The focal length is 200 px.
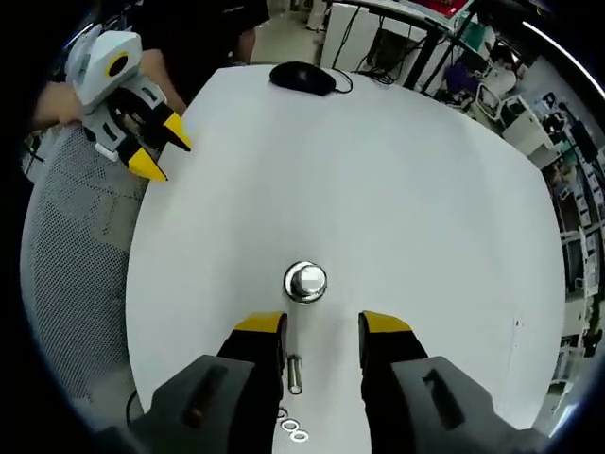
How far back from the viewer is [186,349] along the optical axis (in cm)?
14.0

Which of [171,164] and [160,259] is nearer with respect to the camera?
[160,259]

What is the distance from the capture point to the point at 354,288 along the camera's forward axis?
0.182m

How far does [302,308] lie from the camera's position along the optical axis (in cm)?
17.1

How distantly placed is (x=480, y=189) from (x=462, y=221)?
0.106 metres

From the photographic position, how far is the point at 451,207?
23.1 centimetres

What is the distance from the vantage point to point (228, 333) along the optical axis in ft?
0.505

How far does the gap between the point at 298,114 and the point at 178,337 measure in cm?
31.0

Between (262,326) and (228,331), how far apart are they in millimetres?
95

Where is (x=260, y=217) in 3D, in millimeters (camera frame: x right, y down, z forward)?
(-53, -9, 194)

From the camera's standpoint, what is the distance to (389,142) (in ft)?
0.827

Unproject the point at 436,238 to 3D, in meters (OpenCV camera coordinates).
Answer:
(0.150, 0.015, 0.211)

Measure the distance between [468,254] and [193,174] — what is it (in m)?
0.370

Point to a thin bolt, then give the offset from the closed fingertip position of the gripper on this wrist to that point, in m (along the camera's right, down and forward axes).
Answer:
[295,374], offset (-0.025, 0.051, -0.013)

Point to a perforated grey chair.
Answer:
(76, 274)

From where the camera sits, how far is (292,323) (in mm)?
165

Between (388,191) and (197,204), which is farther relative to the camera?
(388,191)

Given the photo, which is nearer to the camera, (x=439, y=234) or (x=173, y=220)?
(x=173, y=220)

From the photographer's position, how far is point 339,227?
20.0cm
